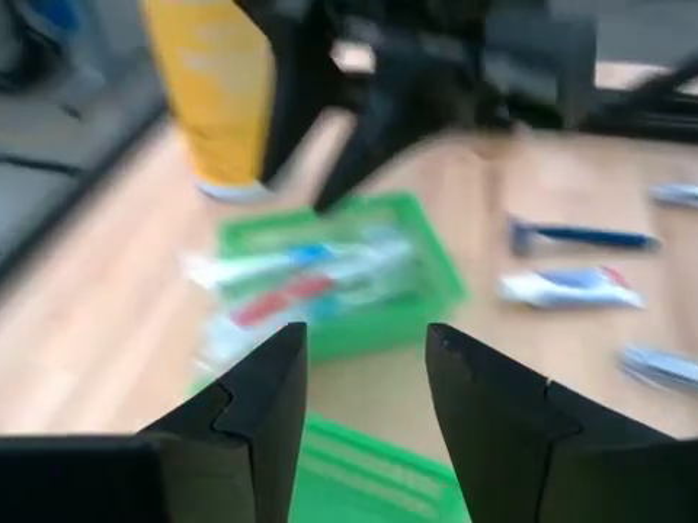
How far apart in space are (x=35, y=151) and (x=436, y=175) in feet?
7.330

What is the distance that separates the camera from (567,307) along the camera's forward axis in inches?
14.16

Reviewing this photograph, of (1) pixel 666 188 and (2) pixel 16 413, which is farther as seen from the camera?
(1) pixel 666 188

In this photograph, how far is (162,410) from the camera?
12.19 inches

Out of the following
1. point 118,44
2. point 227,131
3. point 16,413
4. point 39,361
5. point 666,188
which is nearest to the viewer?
point 16,413

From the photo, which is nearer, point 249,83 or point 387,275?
point 387,275

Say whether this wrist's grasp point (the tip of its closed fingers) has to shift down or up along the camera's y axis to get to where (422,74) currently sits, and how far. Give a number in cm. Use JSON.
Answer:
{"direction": "up", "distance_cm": 9.0}

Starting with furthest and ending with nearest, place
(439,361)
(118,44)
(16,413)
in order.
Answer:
(118,44) > (16,413) > (439,361)

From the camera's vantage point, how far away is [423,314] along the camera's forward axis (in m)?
0.305

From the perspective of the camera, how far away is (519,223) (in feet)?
1.375

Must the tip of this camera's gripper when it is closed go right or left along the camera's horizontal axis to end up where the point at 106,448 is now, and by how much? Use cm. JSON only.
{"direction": "left", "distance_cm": 2.3}

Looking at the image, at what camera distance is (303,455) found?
10.40 inches

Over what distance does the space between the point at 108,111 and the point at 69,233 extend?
221.2 centimetres

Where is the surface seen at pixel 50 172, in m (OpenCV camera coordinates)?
(-1.279, -0.382, 1.945)

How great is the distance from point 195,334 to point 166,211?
0.519 ft

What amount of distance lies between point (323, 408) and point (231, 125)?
24.4 cm

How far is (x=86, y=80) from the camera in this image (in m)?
2.444

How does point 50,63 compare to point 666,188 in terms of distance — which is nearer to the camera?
point 666,188

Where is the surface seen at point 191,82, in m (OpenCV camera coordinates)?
(-0.126, -0.143, 0.369)

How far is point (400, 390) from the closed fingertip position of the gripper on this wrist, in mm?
219

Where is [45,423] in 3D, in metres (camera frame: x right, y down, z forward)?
(-0.204, 0.109, 0.304)

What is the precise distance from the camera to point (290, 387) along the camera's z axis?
8.3 centimetres

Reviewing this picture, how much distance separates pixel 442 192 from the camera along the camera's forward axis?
45.7 centimetres

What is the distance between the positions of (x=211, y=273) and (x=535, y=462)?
26.7cm

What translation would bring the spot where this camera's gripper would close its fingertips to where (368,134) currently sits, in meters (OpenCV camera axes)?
(0.003, -0.071, 0.081)

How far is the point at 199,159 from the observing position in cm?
43.0

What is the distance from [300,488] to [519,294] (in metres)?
0.205
